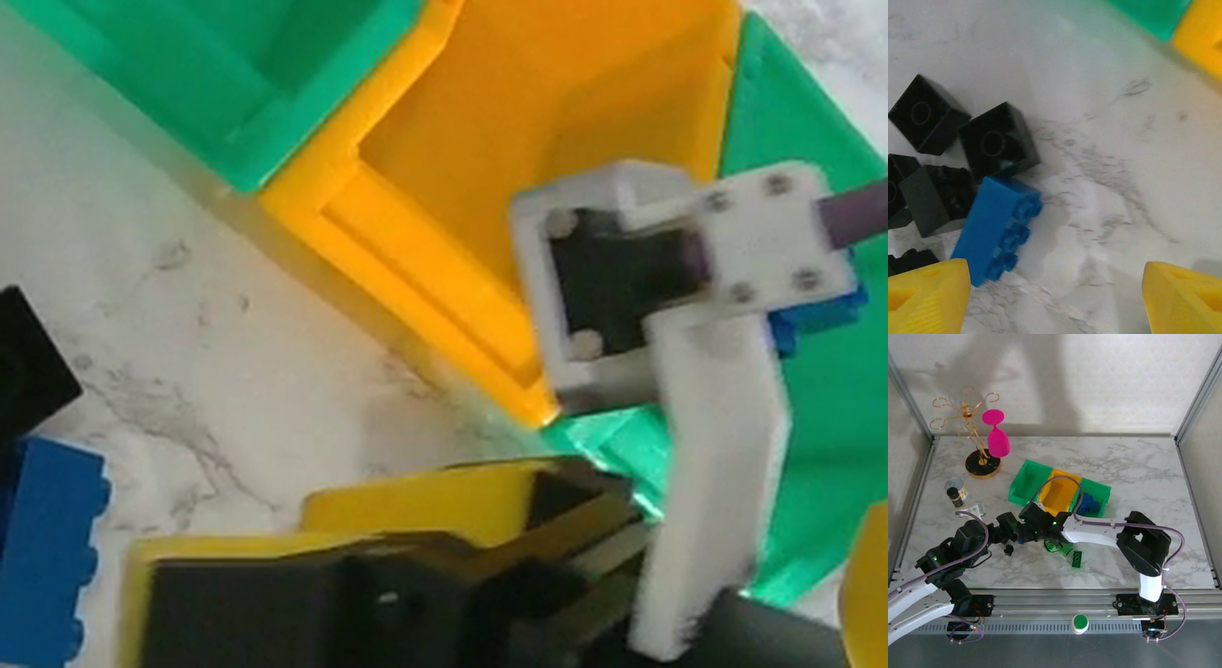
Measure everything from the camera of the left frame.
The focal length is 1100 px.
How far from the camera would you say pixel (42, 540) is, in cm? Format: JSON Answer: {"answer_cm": 23.7}
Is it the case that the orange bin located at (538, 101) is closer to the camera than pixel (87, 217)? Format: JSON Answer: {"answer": false}
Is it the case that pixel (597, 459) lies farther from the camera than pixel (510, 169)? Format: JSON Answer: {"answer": false}
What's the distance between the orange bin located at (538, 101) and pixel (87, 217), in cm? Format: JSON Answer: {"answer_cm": 21.4}
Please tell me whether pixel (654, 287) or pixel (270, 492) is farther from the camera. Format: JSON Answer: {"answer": "pixel (270, 492)"}
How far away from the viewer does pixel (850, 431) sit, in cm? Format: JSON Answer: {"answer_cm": 43.3}
